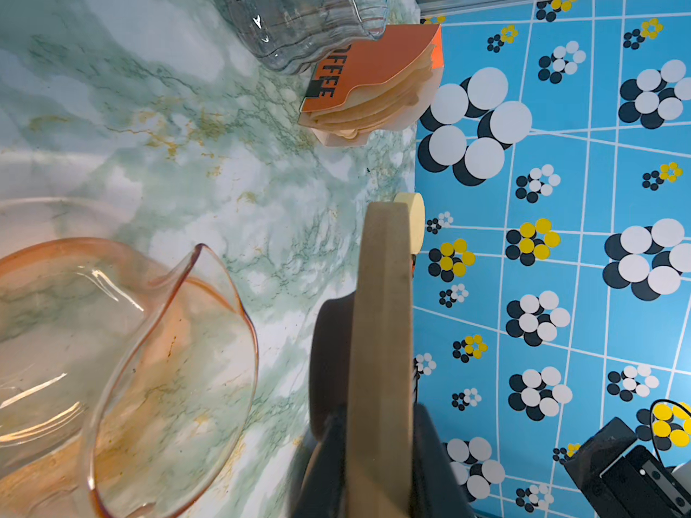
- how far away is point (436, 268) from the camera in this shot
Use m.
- I'd estimate 0.776 m.
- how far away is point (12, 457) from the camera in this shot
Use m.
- I'd estimate 0.177 m.
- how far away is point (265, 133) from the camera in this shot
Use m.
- I'd estimate 0.298 m.
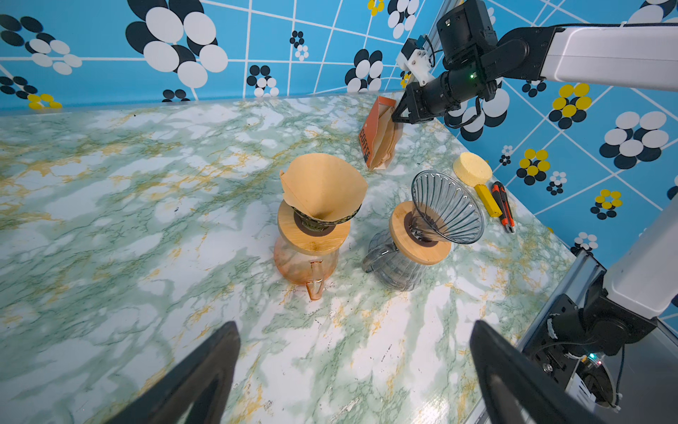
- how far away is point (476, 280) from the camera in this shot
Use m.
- I'd estimate 0.475 m.
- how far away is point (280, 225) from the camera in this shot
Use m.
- I'd estimate 0.305 m.
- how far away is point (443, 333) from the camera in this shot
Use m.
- I'd estimate 0.391 m.
